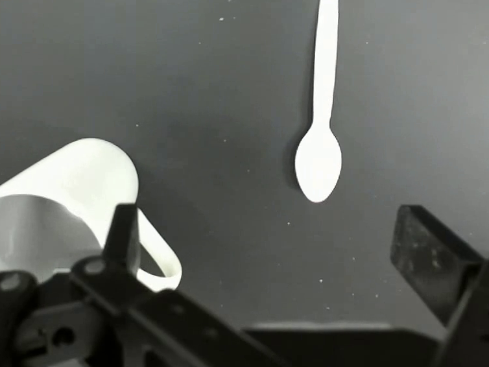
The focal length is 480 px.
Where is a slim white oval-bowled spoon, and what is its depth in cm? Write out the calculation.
Pixel: (323, 95)
Opposite edges: (318, 12), (318, 202)
Size in the image = 202 - 12 = 190 px
True size ≈ 13.2 cm
Distance = focal length × true size / size in the image = 480 × 13.2 / 190 = 33.3 cm
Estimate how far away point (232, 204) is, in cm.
36.6
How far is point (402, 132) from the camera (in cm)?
33.6
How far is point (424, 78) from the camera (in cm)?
32.3
